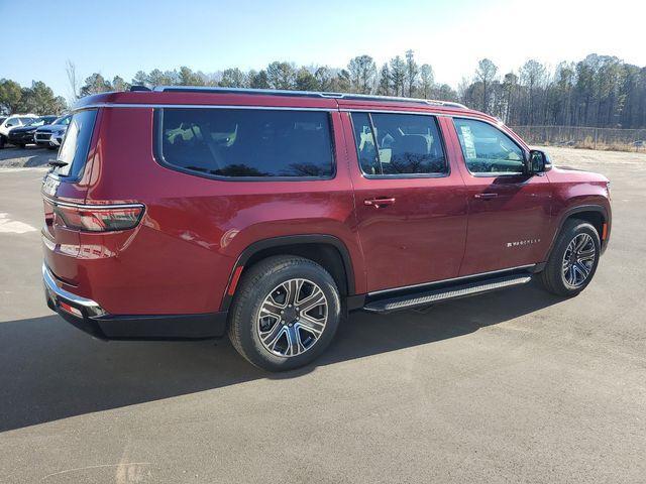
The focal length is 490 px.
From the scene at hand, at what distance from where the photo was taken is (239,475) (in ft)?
8.34

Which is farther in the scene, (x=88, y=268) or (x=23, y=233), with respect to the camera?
(x=23, y=233)

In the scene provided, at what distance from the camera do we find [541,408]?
10.4ft

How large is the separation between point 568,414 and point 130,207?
300 cm

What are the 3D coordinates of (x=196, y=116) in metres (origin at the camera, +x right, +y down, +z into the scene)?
(-0.83, -0.82, 3.21)

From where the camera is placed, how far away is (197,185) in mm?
3107

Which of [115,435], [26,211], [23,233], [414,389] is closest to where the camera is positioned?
[115,435]

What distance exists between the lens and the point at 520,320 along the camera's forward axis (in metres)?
4.69

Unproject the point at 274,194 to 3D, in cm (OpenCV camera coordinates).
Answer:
(-33, -33, 335)

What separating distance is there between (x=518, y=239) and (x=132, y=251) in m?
3.47

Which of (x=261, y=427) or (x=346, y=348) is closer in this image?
(x=261, y=427)

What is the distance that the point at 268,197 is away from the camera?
10.9 ft

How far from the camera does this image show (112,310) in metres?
3.02

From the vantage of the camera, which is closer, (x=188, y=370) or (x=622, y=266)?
(x=188, y=370)

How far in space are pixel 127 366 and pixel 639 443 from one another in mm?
3417

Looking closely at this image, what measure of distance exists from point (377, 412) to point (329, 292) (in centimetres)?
95

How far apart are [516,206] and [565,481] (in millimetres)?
2672

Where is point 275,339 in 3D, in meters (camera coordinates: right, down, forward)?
(-0.35, 0.71, 3.57)

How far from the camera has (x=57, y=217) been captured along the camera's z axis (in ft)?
10.4

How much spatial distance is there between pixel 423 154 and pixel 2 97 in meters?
61.7

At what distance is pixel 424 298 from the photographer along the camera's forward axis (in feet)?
13.5

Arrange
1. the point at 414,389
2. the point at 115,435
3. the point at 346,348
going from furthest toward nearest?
1. the point at 346,348
2. the point at 414,389
3. the point at 115,435

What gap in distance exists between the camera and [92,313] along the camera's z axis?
118 inches
